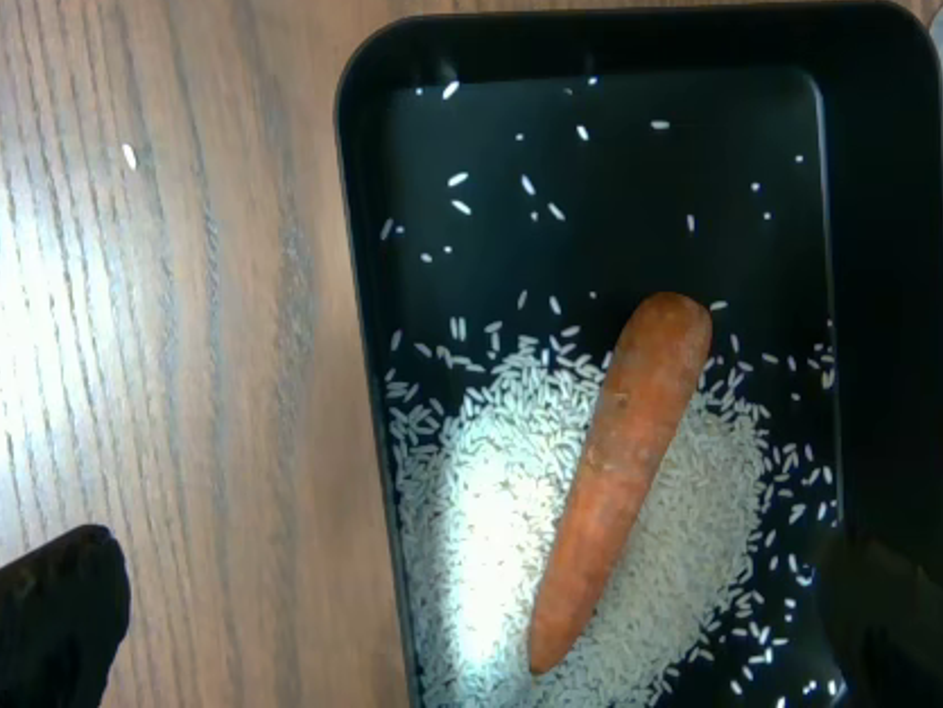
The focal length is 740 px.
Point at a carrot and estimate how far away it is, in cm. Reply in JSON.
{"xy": [663, 347], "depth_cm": 22.2}
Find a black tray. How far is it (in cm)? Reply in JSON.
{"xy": [792, 89], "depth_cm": 25.6}
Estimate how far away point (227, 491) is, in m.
0.23
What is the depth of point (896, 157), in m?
0.24
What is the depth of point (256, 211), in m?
0.22
